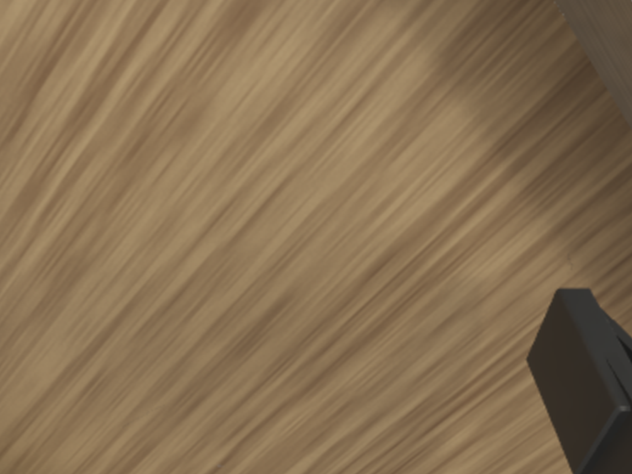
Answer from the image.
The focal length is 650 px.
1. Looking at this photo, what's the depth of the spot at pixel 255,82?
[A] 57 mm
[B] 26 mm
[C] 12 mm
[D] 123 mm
[D] 123 mm
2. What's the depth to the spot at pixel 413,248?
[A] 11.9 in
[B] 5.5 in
[B] 5.5 in
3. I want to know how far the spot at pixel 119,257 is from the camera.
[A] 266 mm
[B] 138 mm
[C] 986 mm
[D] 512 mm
[B] 138 mm
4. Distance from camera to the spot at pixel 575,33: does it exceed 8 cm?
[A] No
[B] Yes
[B] Yes
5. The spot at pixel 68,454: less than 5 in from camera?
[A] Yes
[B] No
[B] No
